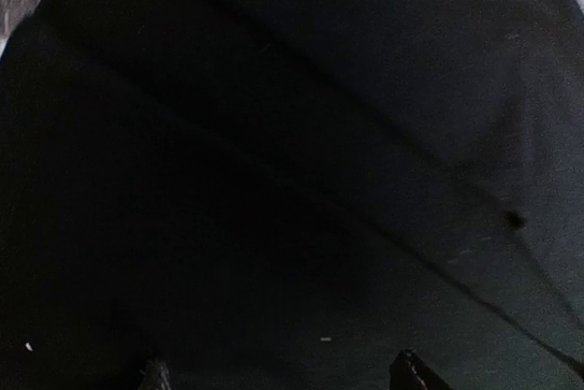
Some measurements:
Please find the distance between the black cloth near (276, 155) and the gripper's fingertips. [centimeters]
about 6.1 cm
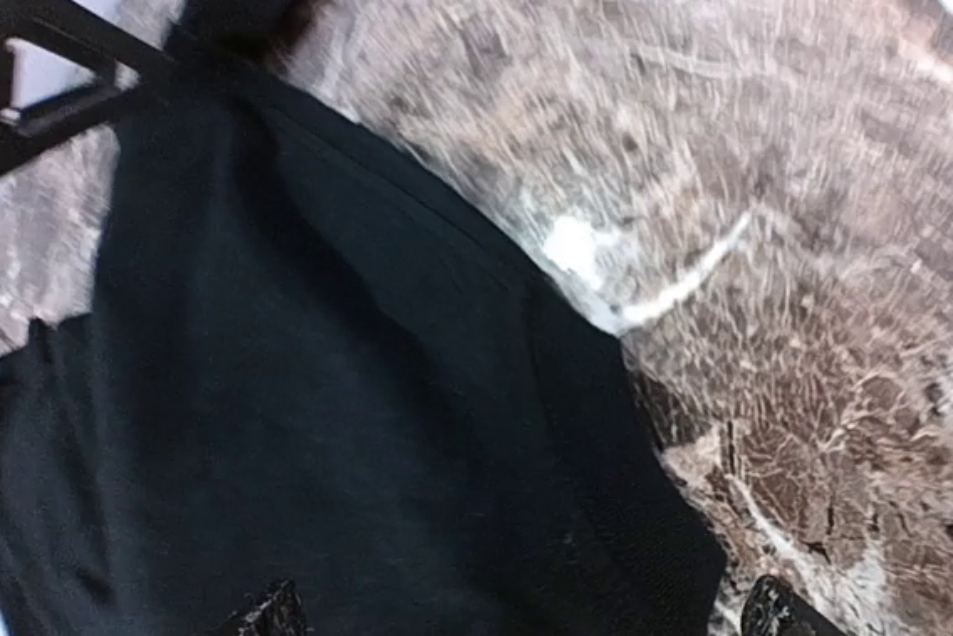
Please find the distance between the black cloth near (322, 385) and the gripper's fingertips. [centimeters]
about 9.8 cm
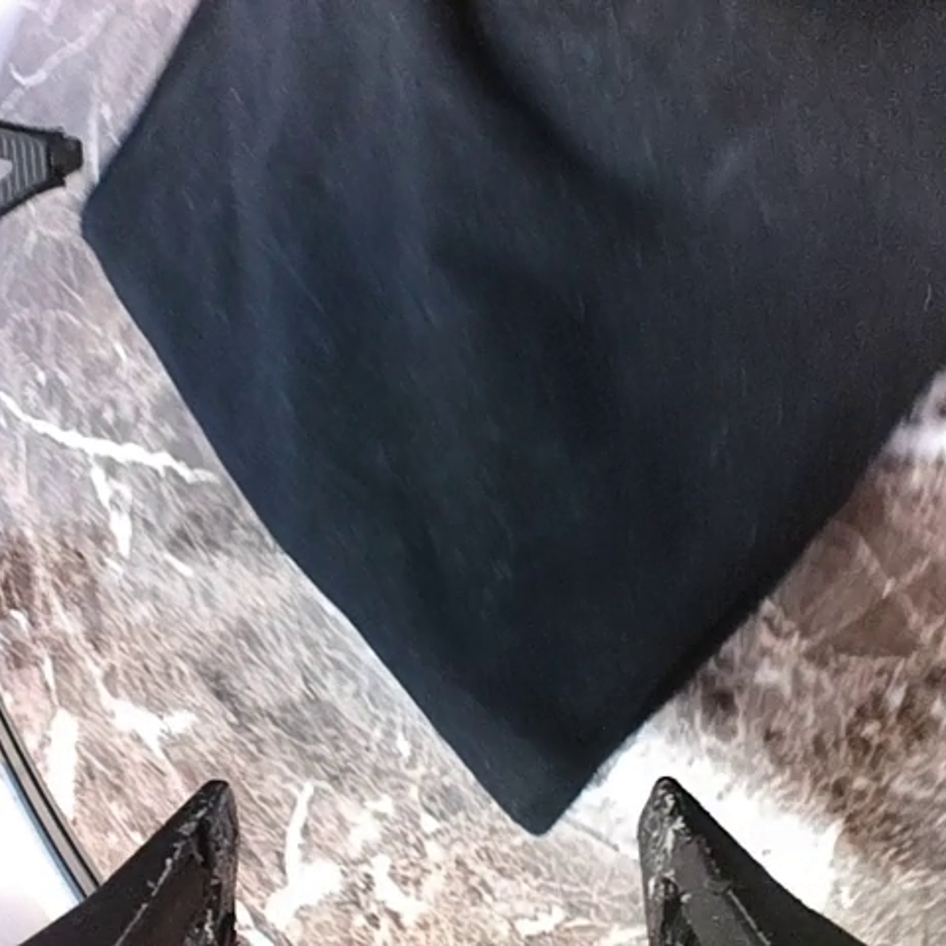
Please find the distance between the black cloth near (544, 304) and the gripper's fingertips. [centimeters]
about 9.5 cm
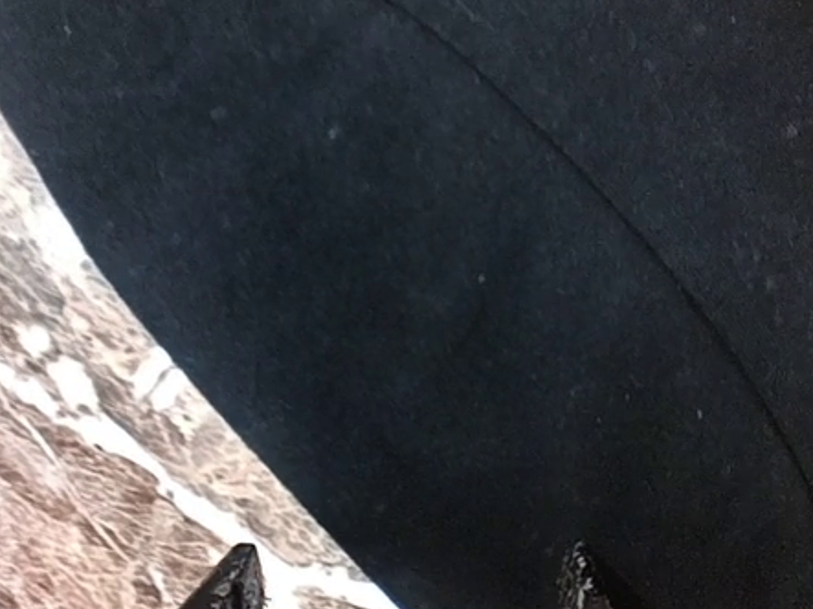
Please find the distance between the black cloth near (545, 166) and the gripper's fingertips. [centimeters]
about 6.9 cm
